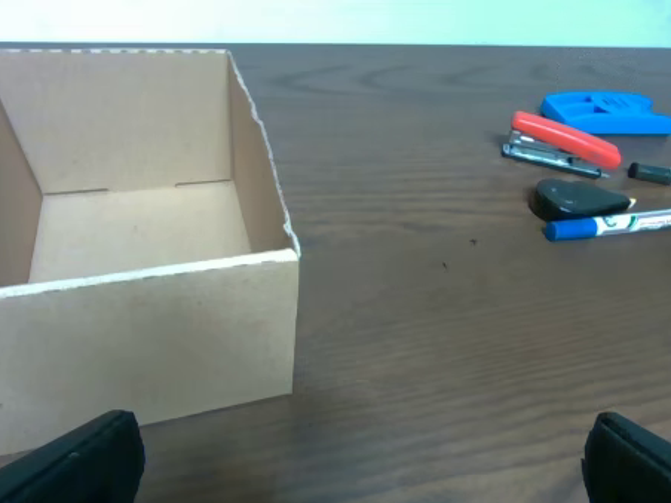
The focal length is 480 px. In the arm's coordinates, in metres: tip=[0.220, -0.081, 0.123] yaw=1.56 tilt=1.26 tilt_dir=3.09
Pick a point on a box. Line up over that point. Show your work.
Box: pixel (91, 251)
Where the gripper would land: below the image
Gap right in the image ≈ -0.151 m
Gap up in the image ≈ 0.177 m
Image right, in the arm's axes = (cos(yaw), sin(yaw)) = (cos(1.56), sin(1.56)) = (0.011, 1.000)
Image up, in the arm's axes = (-sin(yaw), cos(yaw)) = (-1.000, 0.011)
Move = gap right · image right + gap up · image up = -0.151 · (0.011, 1.000) + 0.177 · (-1.000, 0.011) = (-0.179, -0.149) m
New position = tip + move = (0.220, -0.081) + (-0.179, -0.149) = (0.041, -0.230) m
Length of the move = √((-0.179)² + (-0.149)²) = 0.233 m
Lined up before moving (within 0.02 m)? 0.233 ≥ 0.02, so no
